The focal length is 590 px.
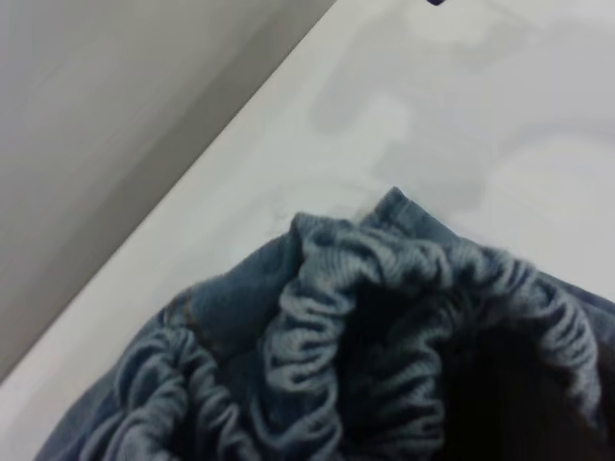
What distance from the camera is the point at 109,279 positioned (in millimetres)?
318

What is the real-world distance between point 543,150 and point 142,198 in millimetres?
248

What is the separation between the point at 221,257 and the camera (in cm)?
31.8

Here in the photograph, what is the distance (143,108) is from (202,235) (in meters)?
0.11

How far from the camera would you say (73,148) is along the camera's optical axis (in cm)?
34.9

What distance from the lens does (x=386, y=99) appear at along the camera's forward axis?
368mm

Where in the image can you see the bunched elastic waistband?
(383,327)

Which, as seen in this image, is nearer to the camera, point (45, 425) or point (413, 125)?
point (45, 425)

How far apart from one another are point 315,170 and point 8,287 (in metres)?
0.19

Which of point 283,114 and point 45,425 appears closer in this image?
point 45,425

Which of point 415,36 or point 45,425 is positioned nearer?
point 45,425

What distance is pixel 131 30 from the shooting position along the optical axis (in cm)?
34.5

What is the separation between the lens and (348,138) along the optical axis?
354mm

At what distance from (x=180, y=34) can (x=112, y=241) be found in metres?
0.14

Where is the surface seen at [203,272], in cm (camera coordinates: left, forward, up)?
(5.9, 31.5, -1.8)

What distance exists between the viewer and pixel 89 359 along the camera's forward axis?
11.56 inches

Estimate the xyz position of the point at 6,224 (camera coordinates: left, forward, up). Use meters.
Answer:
(0.172, 0.332, 0.008)

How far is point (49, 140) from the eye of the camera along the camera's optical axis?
334mm
